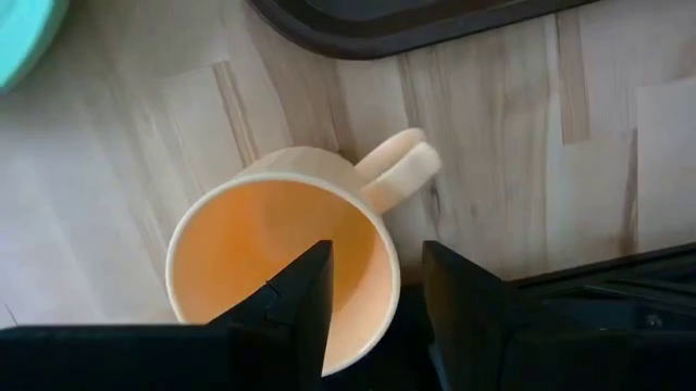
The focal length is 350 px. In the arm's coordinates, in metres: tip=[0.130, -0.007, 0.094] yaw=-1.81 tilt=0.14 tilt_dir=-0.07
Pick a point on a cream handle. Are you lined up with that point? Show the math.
Cream handle: at (402, 163)
Where the gripper would land: (380, 243)
Offset right in the image ≈ 0.009 m
Offset up in the image ≈ 0.027 m
Image right, in the arm's axes = (cos(yaw), sin(yaw)) = (cos(-1.81), sin(-1.81)) = (-0.237, -0.972)
Image up, in the arm's axes = (-sin(yaw), cos(yaw)) = (0.972, -0.237)
Move = offset right × image right + offset up × image up = 0.009 × (-0.237, -0.972) + 0.027 × (0.972, -0.237) = (0.024, -0.015) m
Goal = tip + move = (0.130, -0.007) + (0.024, -0.015) = (0.154, -0.022) m
Length of the move = √(0.024² + (-0.015)²) = 0.028 m
Lined up (within 0.02 m)? 0.028 ≥ 0.02, so no
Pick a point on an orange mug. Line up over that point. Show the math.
Orange mug: at (302, 199)
Where the gripper would land: (380, 243)
Offset right in the image ≈ -0.042 m
Offset up in the image ≈ -0.002 m
Image right, in the arm's axes = (cos(yaw), sin(yaw)) = (cos(-1.81), sin(-1.81)) = (-0.237, -0.972)
Image up, in the arm's axes = (-sin(yaw), cos(yaw)) = (0.972, -0.237)
Move = offset right × image right + offset up × image up = -0.042 × (-0.237, -0.972) + (-0.002) × (0.972, -0.237) = (0.008, 0.041) m
Goal = tip + move = (0.130, -0.007) + (0.008, 0.041) = (0.138, 0.034) m
Length of the move = √(0.008² + 0.041²) = 0.042 m
Lined up already (within 0.02 m)? 0.042 ≥ 0.02, so no
